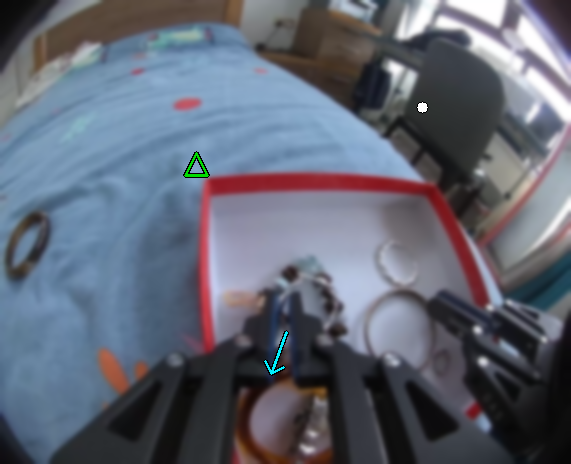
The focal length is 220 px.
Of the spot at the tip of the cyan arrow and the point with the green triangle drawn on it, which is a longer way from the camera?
the point with the green triangle drawn on it
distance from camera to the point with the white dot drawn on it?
62.9 cm
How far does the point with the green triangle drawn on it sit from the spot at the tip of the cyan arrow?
17.6 cm
